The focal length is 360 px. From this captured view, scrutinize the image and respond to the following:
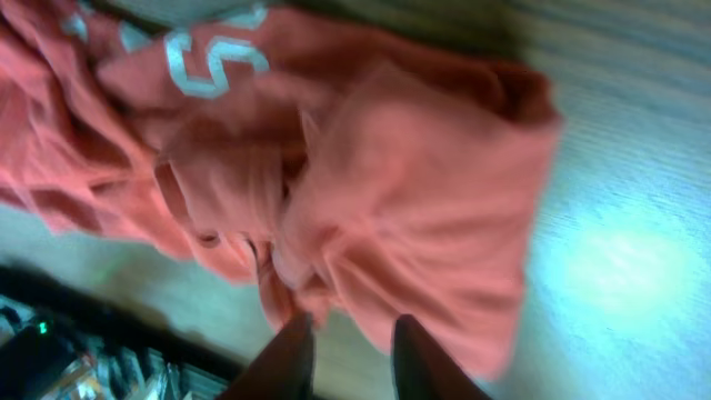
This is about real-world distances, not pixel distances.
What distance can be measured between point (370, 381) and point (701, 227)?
0.791 feet

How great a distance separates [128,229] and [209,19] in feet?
0.517

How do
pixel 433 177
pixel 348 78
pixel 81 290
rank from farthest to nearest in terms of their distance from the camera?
1. pixel 81 290
2. pixel 348 78
3. pixel 433 177

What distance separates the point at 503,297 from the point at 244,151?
138 millimetres

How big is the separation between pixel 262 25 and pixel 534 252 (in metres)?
0.173

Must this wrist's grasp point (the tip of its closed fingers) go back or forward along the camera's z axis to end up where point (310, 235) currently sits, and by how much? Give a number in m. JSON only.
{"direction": "forward", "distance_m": 0.063}

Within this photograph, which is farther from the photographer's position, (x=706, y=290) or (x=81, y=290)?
(x=81, y=290)

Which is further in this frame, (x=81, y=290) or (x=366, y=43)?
(x=81, y=290)

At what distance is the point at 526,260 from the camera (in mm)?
192

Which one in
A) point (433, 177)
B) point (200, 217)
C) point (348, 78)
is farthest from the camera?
point (200, 217)

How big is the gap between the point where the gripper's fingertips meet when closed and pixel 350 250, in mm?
68

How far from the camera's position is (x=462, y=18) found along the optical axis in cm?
14.2

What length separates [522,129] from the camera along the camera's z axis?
0.392 ft

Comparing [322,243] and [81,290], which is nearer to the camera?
[322,243]

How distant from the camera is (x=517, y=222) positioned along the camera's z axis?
0.478ft

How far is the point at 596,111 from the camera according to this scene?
0.145m

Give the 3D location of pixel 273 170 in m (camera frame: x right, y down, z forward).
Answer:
(-0.035, -0.013, 0.160)

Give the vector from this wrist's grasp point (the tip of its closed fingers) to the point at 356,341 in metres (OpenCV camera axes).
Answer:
(0.003, 0.074, 0.179)

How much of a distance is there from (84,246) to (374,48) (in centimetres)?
32.1

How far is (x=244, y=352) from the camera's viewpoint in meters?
0.334

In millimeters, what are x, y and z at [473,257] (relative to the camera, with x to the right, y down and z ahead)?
(52, 25, 155)

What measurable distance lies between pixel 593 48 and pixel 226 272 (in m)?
0.237

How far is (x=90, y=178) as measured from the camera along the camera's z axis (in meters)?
0.209

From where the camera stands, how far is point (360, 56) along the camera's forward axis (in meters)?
0.153

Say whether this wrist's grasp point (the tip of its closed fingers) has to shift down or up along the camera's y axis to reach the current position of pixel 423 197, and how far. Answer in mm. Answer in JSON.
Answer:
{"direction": "up", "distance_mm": 35}

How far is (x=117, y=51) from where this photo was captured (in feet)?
0.588

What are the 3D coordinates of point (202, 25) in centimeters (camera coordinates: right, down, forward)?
(-6.9, -8.0, 16.5)
